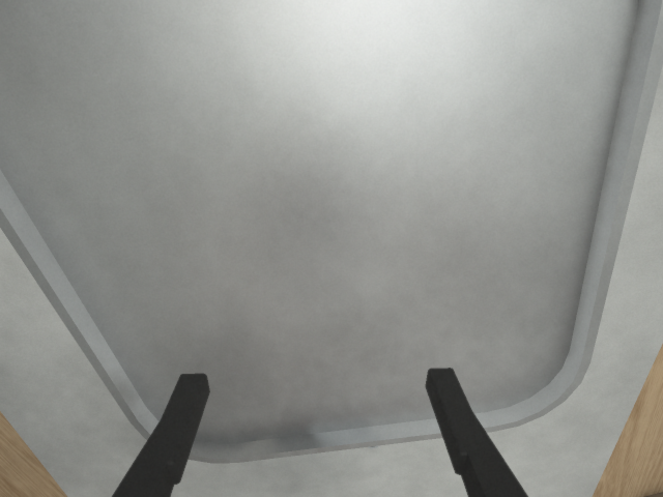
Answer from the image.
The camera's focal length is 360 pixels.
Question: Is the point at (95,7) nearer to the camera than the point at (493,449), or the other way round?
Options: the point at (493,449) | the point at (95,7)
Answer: the point at (493,449)

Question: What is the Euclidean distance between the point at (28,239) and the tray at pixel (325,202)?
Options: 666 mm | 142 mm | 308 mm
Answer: 142 mm

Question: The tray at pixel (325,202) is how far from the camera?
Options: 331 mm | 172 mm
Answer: 172 mm

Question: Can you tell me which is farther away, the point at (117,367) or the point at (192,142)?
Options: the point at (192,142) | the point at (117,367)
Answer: the point at (117,367)

